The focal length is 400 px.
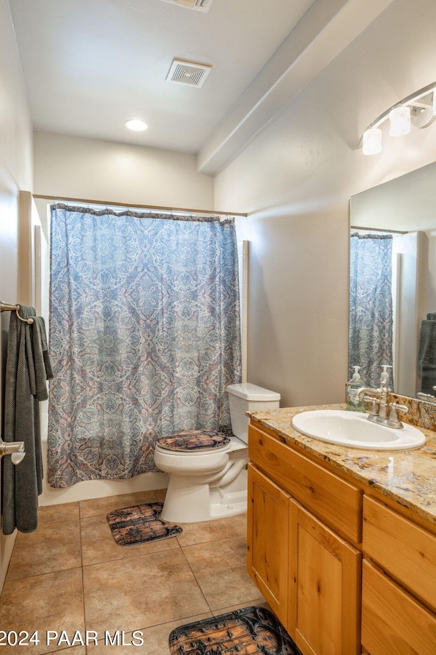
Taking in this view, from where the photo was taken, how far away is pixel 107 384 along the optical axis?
8.88 ft

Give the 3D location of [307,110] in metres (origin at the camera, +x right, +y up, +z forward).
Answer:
(0.49, 1.20, 2.19)

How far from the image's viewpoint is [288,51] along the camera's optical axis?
6.67 feet

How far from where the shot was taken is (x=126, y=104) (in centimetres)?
271

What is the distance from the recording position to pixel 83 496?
2738mm

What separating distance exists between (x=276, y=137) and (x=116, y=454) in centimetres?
236

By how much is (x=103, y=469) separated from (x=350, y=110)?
102 inches

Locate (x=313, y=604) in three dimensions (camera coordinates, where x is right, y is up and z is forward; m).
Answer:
(0.30, -0.87, 1.28)

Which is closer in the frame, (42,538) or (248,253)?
(42,538)

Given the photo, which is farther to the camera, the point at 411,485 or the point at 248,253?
the point at 248,253

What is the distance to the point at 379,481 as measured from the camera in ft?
3.37

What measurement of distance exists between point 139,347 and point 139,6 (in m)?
1.89

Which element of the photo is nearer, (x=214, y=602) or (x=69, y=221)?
(x=214, y=602)

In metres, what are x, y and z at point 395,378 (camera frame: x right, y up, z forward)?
(0.72, -0.21, 1.63)

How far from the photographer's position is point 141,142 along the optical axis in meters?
3.33

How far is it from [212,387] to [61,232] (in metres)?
1.50

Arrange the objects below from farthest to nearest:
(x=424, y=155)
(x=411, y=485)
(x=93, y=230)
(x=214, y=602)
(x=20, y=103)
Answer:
(x=93, y=230), (x=20, y=103), (x=214, y=602), (x=424, y=155), (x=411, y=485)

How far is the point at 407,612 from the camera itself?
3.03ft

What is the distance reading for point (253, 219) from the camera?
2.91m

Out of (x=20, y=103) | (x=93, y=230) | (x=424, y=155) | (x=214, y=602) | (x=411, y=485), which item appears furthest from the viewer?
(x=93, y=230)

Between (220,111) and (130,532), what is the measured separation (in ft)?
9.19

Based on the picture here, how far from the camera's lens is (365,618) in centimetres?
106

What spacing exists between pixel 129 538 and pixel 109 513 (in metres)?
0.34
